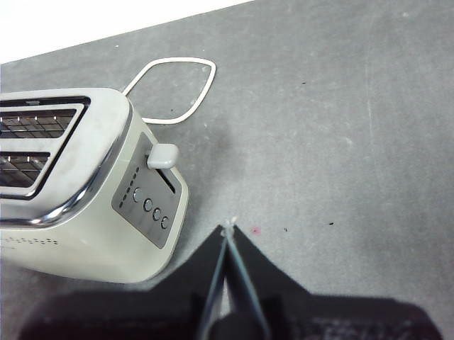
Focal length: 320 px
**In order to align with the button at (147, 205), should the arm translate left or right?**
left

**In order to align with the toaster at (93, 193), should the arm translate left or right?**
left

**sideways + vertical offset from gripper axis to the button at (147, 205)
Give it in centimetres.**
left: 8.4cm, then down: 7.5cm

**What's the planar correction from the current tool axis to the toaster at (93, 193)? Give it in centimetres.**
left: 10.9cm, then down: 3.7cm

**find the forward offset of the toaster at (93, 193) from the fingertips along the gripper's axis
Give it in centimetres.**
11.4cm

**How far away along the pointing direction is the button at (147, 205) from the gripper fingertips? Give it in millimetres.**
166mm

